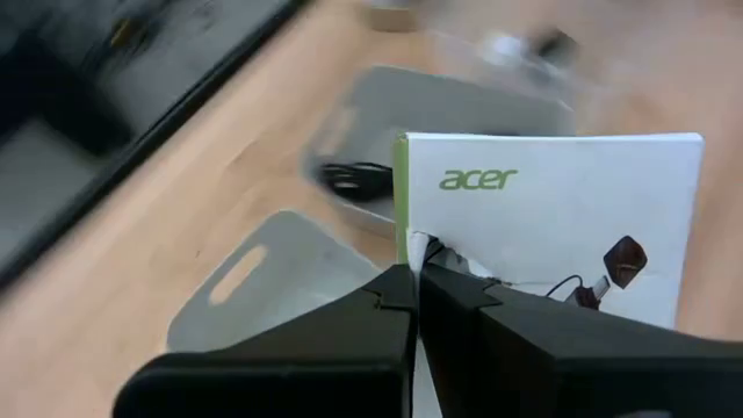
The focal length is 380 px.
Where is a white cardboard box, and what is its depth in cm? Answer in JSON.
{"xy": [529, 202], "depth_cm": 10.8}
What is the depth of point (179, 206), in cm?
43.1
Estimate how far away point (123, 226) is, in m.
0.43
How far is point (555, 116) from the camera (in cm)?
30.4
